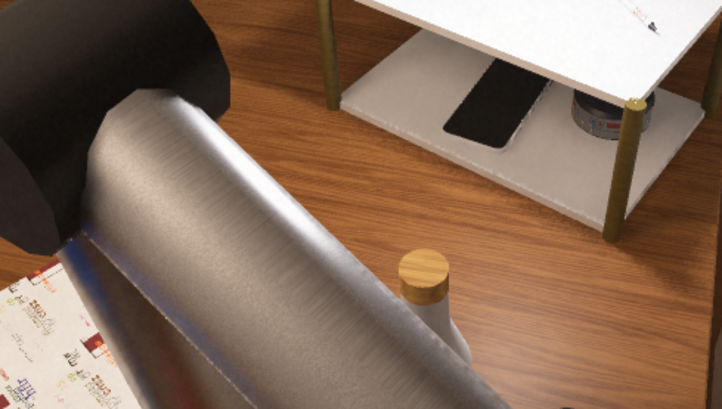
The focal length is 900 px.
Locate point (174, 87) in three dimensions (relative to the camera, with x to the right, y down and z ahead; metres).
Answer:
(-0.071, -0.045, 0.351)

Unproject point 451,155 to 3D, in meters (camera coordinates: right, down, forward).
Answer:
(0.094, -0.051, 0.928)

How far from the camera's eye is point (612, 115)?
0.902 m

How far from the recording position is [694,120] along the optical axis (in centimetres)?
93.9

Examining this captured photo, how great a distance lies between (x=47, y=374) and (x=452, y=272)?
350 millimetres

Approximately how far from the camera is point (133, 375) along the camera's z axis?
43.4 centimetres

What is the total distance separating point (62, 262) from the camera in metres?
0.394

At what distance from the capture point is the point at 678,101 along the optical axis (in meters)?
0.963

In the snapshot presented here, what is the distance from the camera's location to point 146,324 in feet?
1.328

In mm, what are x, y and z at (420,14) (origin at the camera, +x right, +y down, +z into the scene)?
(56, -180, 840)

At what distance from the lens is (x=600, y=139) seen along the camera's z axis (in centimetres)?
92.7

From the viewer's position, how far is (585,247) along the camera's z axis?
32.94 inches

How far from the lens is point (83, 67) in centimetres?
32.7
